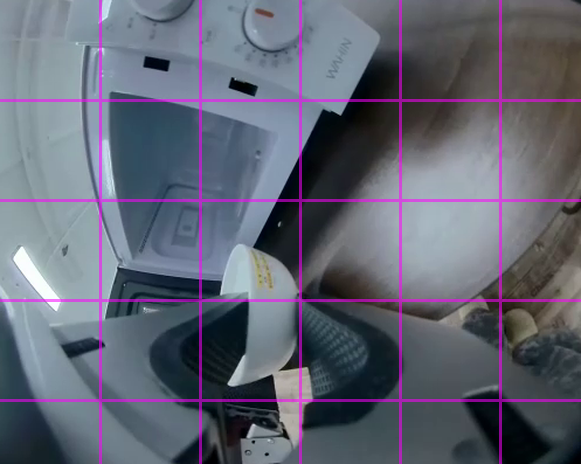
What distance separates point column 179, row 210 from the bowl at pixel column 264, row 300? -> 41.4 cm
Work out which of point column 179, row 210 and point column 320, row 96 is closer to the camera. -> point column 320, row 96
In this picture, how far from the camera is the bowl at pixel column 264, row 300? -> 10.6 cm
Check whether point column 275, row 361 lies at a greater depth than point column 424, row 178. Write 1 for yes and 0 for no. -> 1
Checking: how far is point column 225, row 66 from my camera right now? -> 8.4 cm
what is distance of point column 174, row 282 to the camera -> 28.6 cm
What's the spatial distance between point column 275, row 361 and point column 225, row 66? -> 20.8 cm
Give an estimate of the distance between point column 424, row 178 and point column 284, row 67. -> 11.9 cm
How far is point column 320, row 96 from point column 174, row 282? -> 35.7 cm
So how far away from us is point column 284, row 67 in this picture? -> 9.2 cm
